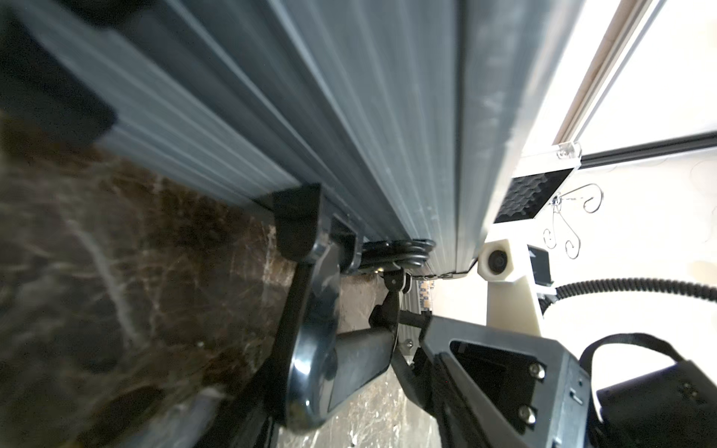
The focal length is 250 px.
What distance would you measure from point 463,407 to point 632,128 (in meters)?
0.891

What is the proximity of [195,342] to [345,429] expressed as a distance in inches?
4.51

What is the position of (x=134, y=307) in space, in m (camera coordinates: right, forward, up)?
(-0.049, 0.055, -0.017)

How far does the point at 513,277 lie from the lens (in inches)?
8.20

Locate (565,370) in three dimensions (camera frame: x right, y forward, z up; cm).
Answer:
(11.3, 13.4, -7.4)

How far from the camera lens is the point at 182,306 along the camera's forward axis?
6.4 centimetres

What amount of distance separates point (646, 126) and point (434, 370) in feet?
2.900

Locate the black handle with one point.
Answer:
(357, 356)

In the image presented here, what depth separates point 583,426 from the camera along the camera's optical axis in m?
0.128

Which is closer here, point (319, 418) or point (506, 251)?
point (319, 418)

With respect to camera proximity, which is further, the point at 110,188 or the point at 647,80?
the point at 647,80

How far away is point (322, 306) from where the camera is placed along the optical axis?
0.077m

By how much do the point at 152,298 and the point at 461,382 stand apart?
0.086 meters

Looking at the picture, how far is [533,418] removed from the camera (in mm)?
129

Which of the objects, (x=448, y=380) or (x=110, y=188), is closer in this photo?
(x=110, y=188)

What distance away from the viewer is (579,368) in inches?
5.35

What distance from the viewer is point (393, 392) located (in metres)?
0.232

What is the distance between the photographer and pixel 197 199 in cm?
7.1
